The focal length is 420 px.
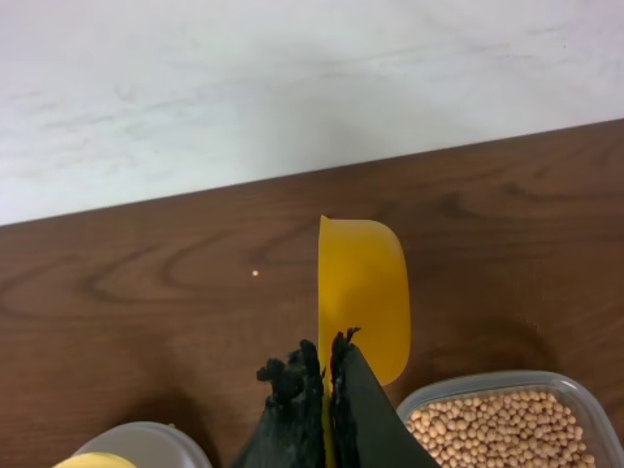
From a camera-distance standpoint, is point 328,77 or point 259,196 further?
point 259,196

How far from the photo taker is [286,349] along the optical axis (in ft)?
1.397

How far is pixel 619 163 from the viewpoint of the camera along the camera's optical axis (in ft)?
1.654

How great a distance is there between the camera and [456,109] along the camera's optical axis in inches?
18.80

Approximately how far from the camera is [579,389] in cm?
32.1

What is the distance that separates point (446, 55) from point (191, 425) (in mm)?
432

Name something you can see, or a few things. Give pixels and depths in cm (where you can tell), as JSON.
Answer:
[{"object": "yellow scoop", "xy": [363, 293]}, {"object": "tan beans", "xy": [499, 427], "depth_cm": 33.1}]

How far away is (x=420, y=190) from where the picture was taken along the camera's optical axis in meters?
0.507

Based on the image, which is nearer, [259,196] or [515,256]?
[515,256]

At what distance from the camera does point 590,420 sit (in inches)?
12.38

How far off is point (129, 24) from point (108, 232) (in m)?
0.262

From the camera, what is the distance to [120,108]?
0.403 metres

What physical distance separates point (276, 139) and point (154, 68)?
14.8 centimetres

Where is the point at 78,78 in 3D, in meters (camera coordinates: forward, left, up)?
(0.368, 0.205, 0.137)

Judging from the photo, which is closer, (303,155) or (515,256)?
(515,256)

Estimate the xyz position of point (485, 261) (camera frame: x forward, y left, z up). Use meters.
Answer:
(0.454, -0.187, -0.030)

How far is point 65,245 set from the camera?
508 millimetres

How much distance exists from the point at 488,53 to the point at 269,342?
363mm
